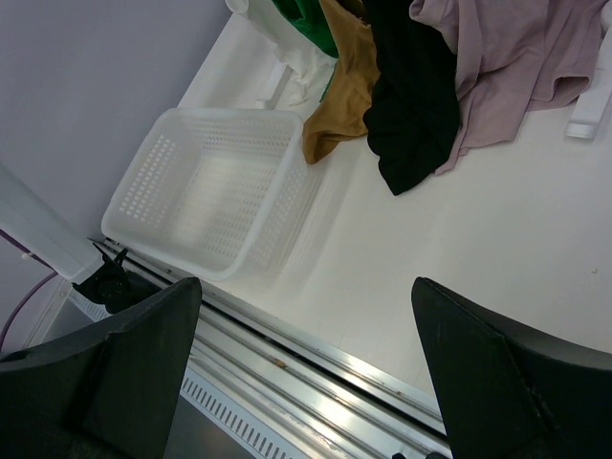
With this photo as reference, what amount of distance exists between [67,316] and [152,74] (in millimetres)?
578

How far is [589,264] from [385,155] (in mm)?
272

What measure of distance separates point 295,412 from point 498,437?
438 mm

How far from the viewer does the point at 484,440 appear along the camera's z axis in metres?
0.088

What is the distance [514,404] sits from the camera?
75mm

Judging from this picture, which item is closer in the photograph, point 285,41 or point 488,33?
point 488,33

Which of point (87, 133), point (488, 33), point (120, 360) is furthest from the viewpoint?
point (87, 133)

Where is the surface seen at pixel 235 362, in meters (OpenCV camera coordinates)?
(-0.108, 0.188, 0.544)

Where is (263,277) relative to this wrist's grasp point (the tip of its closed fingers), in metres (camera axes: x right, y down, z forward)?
(-0.070, 0.049, 0.430)

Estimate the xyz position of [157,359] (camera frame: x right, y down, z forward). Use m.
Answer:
(-0.043, 0.035, 0.105)

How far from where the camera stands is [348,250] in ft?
1.737

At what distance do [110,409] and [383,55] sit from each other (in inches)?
19.61

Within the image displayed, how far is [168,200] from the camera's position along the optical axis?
2.411 ft

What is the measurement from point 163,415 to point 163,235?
65.8 cm

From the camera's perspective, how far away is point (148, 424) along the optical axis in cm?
10.0

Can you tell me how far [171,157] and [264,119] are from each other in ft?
0.849

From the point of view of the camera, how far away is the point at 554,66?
0.474 meters

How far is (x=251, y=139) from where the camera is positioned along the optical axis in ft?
2.069

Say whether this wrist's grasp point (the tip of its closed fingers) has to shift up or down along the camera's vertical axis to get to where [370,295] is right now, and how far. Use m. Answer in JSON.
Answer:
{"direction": "down", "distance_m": 0.062}

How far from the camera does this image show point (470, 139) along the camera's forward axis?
0.497m

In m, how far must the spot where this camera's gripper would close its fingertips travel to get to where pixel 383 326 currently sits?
0.343

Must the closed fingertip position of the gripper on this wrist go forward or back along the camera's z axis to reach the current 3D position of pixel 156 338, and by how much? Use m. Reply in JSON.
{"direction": "back", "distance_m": 0.044}

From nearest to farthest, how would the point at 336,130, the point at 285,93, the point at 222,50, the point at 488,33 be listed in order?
the point at 488,33 < the point at 336,130 < the point at 285,93 < the point at 222,50

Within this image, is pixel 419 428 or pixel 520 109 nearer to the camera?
pixel 419 428

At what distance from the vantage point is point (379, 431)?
422mm

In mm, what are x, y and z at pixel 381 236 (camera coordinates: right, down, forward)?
(98, 4, 514)

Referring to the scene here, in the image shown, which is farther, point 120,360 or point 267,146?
point 267,146
